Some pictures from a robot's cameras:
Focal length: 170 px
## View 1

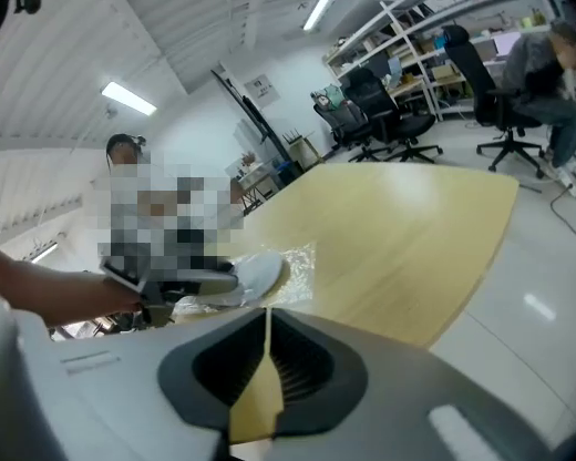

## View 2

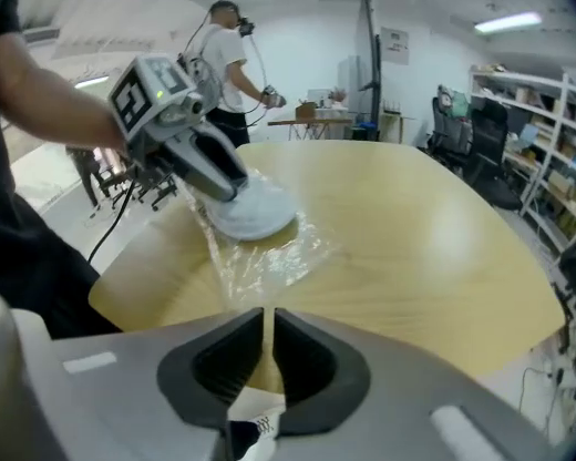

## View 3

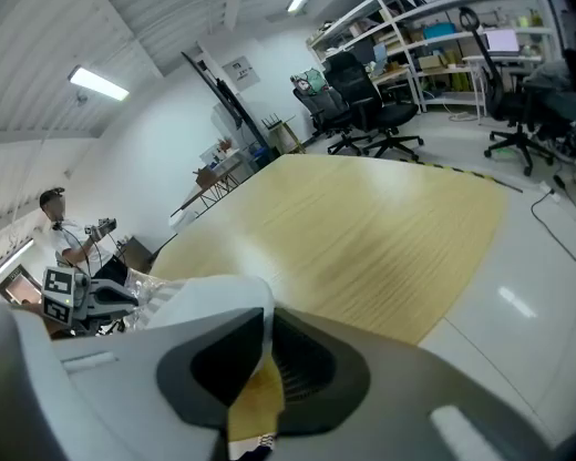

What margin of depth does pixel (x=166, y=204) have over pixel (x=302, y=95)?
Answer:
Depth-wise, pixel (x=166, y=204) exceeds pixel (x=302, y=95) by 1006 millimetres.
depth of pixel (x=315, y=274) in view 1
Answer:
In camera coordinates, pixel (x=315, y=274) in view 1 has a depth of 231 millimetres.
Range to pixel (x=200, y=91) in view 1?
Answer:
The distance between the lens and pixel (x=200, y=91) in view 1 is 2401 millimetres.
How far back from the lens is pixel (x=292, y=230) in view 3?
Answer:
Along the camera's viewing axis, pixel (x=292, y=230) in view 3 is 245 millimetres out.
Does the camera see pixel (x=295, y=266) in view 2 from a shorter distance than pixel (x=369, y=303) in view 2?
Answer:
No.
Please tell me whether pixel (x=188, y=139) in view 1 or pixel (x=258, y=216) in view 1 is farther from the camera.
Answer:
Comparing how far pixel (x=188, y=139) in view 1 and pixel (x=258, y=216) in view 1 are from the camera, the farther is pixel (x=188, y=139) in view 1.
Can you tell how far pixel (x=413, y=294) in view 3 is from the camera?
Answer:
Pixel (x=413, y=294) in view 3 is at a depth of 109 millimetres.
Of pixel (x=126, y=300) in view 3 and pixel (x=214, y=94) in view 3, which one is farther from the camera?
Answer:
As for pixel (x=214, y=94) in view 3 and pixel (x=126, y=300) in view 3, the farther away is pixel (x=214, y=94) in view 3.
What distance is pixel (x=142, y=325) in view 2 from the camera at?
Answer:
The distance between the lens and pixel (x=142, y=325) in view 2 is 111 millimetres.
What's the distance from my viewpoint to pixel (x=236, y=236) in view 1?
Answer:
Pixel (x=236, y=236) in view 1 has a depth from the camera of 522 millimetres.
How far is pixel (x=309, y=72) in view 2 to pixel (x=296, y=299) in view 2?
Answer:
Taking depth into account, pixel (x=309, y=72) in view 2 and pixel (x=296, y=299) in view 2 are 3424 millimetres apart.
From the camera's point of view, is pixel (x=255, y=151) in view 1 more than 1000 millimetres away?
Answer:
Yes.
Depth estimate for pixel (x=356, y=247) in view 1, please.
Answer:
The depth at pixel (x=356, y=247) in view 1 is 228 millimetres.
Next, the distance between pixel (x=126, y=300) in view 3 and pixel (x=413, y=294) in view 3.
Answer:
The estimated distance from pixel (x=413, y=294) in view 3 to pixel (x=126, y=300) in view 3 is 447 millimetres.
